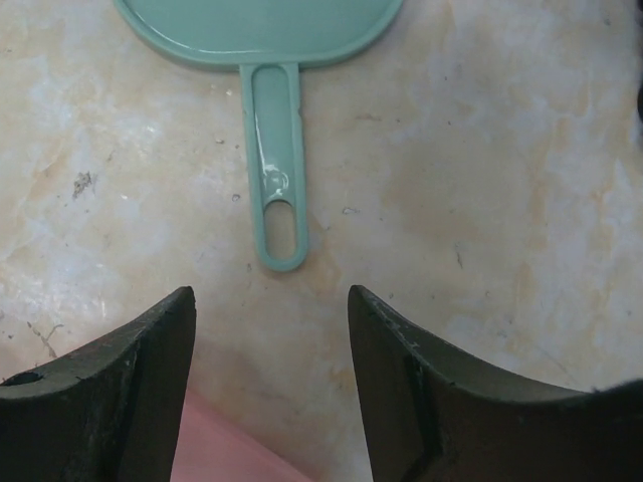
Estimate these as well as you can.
Of point (477, 81) and point (162, 465), nearest the camera position is point (162, 465).
Of the pair point (9, 231) and point (439, 50), the one farther out is point (439, 50).
The z-distance from the camera to point (462, 255) is 19 cm.
Seen from the camera, point (437, 192) lies at a depth of 19 cm.
Point (139, 129) sits 16 cm from the camera.
A straight line from point (162, 465) to point (139, 129) would be 12 cm long.
